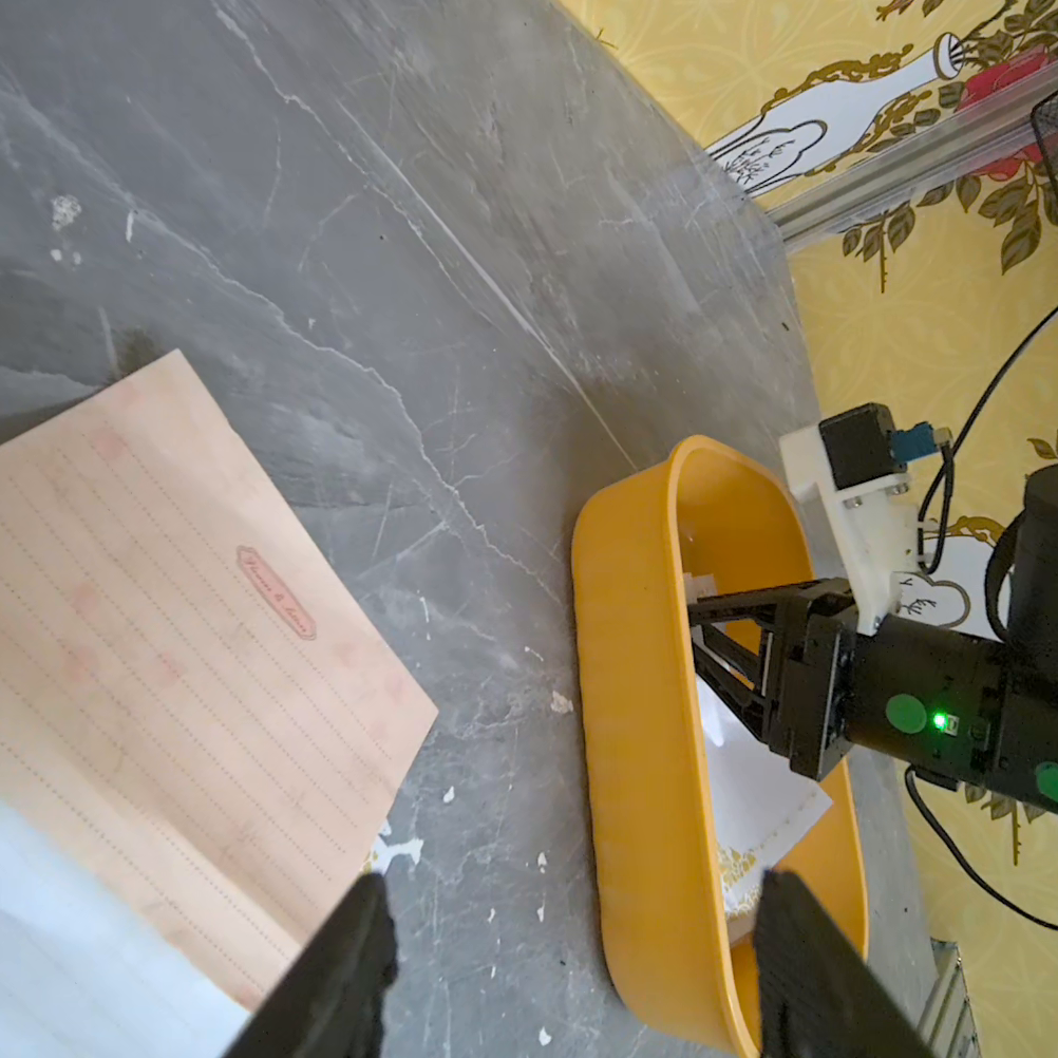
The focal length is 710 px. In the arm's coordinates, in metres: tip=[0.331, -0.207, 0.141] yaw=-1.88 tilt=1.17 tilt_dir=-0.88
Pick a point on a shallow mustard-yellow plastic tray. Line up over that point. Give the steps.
Shallow mustard-yellow plastic tray: pixel (699, 514)
Spot straight below the gripper: (151, 884)
Offset right in the image ≈ 0.240 m
Offset up in the image ≈ 0.164 m
Image right, in the arm's axes = (cos(yaw), sin(yaw)) = (cos(-1.88), sin(-1.88)) = (-0.304, -0.953)
Image up, in the arm's axes = (-sin(yaw), cos(yaw)) = (0.953, -0.304)
Move = offset right · image right + offset up · image up = 0.240 · (-0.304, -0.953) + 0.164 · (0.953, -0.304) = (0.083, -0.279) m
Target = tip + move = (0.331, -0.207) + (0.083, -0.279) = (0.414, -0.486) m
Length of the move = √(0.083² + (-0.279)²) = 0.291 m
Lined up already (within 0.02 m)? 0.291 ≥ 0.02, so no
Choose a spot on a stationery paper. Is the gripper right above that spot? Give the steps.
Stationery paper: pixel (93, 602)
Spot straight below the gripper: (151, 884)
Offset right in the image ≈ -0.026 m
Offset up in the image ≈ 0.058 m
Image right, in the arm's axes = (cos(yaw), sin(yaw)) = (cos(-1.88), sin(-1.88)) = (-0.304, -0.953)
Image up, in the arm's axes = (-sin(yaw), cos(yaw)) = (0.953, -0.304)
Move = offset right · image right + offset up · image up = -0.026 · (-0.304, -0.953) + 0.058 · (0.953, -0.304) = (0.063, 0.007) m
Target = tip + move = (0.331, -0.207) + (0.063, 0.007) = (0.394, -0.200) m
Length of the move = √(0.063² + 0.007²) = 0.063 m
Lined up (within 0.02 m)? 0.063 ≥ 0.02, so no
